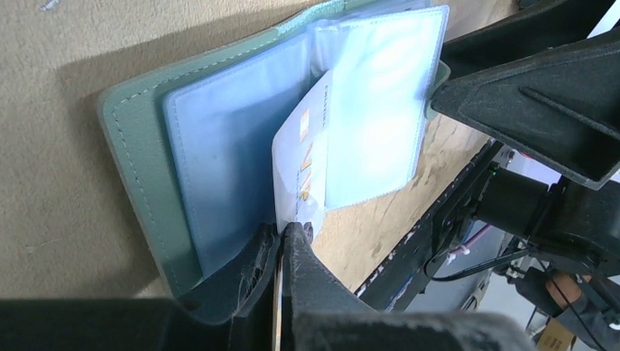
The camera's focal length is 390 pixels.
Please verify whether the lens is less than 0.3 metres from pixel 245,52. yes
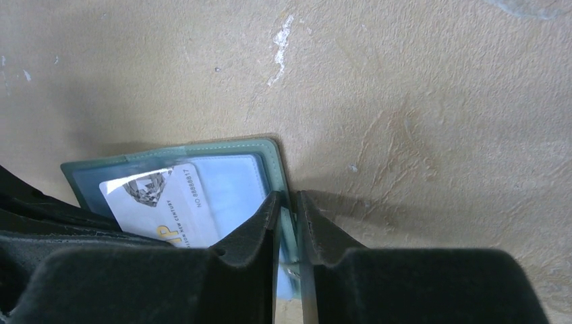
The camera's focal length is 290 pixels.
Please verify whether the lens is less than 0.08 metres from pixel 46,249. no
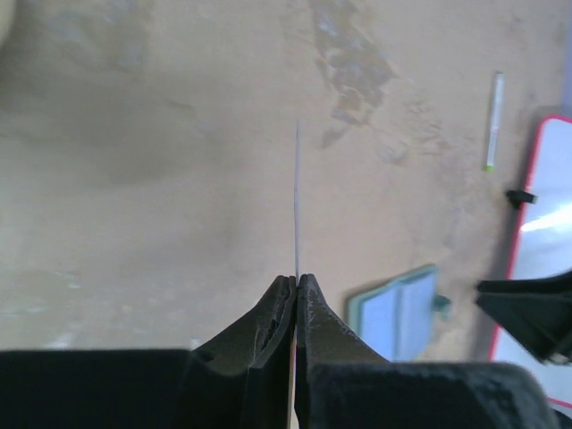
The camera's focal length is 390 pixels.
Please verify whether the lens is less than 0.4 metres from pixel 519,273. no
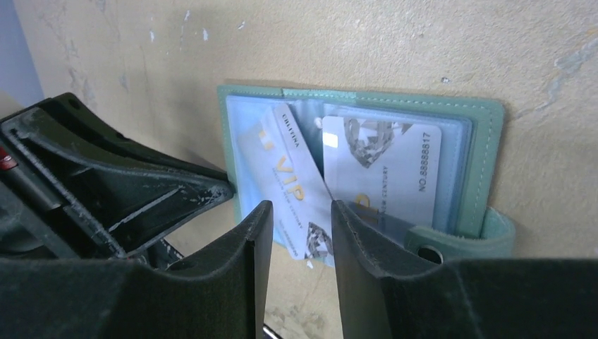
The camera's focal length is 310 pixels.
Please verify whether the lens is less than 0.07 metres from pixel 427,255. no
